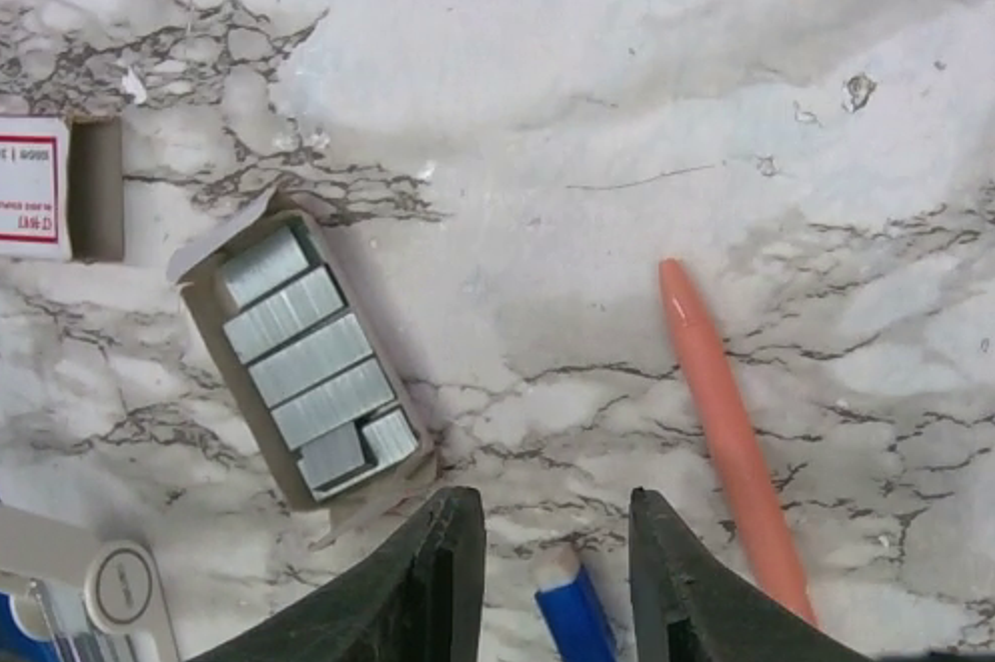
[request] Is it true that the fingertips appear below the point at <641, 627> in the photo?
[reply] no
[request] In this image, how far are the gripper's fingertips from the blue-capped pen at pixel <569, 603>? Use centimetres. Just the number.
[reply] 7.3
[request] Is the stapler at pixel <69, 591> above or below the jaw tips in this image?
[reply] below
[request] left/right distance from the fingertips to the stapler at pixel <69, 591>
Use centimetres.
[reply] 13.5 left
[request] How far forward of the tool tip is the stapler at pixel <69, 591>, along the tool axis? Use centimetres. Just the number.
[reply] 2.9
